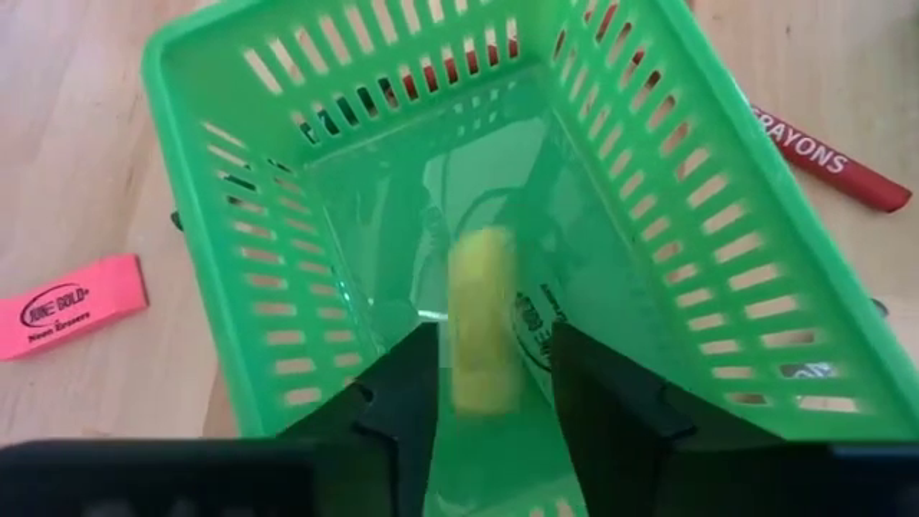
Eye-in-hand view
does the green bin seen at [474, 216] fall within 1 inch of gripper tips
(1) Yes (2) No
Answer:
2
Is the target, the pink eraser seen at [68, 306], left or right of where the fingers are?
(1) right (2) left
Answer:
2
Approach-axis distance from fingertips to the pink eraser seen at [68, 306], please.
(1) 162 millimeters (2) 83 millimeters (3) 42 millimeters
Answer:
3
